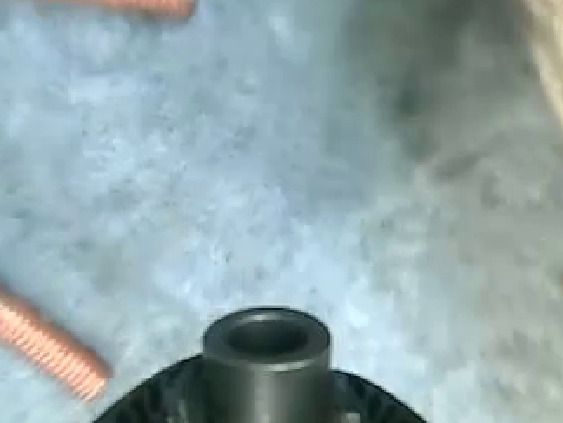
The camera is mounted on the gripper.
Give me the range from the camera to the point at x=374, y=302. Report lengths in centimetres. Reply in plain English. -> Its depth is about 14.9 cm.
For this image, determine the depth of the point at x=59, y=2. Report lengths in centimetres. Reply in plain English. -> The camera is 12.9 cm from the point at x=59, y=2.
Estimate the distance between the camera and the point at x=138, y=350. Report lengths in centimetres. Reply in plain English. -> It's roughly 16.0 cm from the lens.
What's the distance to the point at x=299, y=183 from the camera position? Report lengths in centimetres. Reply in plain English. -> Looks like 13.9 cm.
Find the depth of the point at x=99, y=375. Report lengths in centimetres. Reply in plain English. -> Roughly 15.7 cm.
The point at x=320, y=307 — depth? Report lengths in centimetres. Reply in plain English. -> The depth is 15.1 cm.
